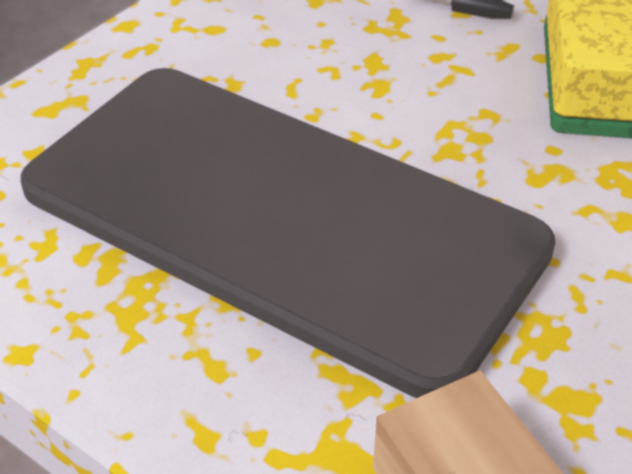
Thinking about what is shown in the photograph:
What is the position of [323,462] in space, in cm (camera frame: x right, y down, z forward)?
(0.2, 5.2, 24.2)

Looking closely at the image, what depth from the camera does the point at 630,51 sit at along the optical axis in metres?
0.311

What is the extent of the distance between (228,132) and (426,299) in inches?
3.36

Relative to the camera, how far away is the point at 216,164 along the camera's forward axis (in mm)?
304

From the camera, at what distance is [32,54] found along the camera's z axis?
66.59 inches

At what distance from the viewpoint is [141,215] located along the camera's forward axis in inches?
11.35

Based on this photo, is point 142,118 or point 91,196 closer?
point 91,196

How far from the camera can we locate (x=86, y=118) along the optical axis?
319 mm

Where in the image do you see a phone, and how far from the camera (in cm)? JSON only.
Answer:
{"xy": [297, 227], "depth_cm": 28.5}

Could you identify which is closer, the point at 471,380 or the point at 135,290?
the point at 471,380

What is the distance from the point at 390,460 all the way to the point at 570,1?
0.560ft

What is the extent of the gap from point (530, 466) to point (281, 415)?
0.204ft

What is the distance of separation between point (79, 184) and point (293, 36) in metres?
0.104

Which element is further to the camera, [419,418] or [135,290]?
[135,290]

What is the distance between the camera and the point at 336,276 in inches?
10.73

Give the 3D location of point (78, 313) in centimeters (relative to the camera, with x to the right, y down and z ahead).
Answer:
(-6.2, 2.0, 27.4)

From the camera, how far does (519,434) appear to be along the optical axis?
0.735 ft

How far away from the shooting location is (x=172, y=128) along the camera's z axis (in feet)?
1.033
